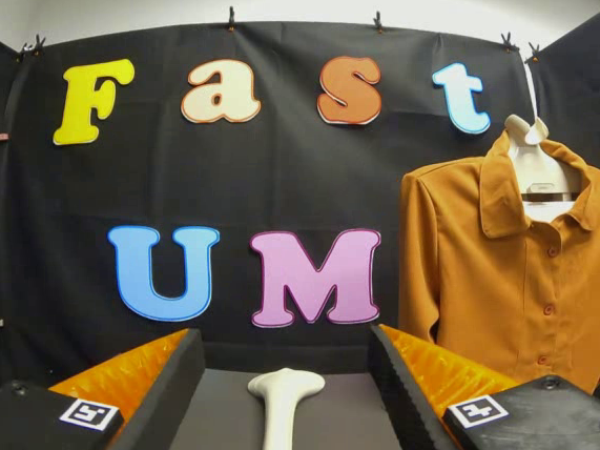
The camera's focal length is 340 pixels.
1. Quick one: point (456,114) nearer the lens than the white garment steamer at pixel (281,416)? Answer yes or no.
No.
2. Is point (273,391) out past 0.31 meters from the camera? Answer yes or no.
Yes.
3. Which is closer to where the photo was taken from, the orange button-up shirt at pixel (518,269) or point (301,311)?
Out of the orange button-up shirt at pixel (518,269) and point (301,311), closest to the camera is the orange button-up shirt at pixel (518,269).
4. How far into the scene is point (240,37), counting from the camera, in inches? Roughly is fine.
From the viewpoint of this photo, point (240,37) is 37 inches away.
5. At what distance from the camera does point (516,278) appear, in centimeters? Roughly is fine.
Point (516,278) has a depth from the camera of 40 centimeters.
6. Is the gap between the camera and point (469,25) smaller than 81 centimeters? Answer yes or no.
No.
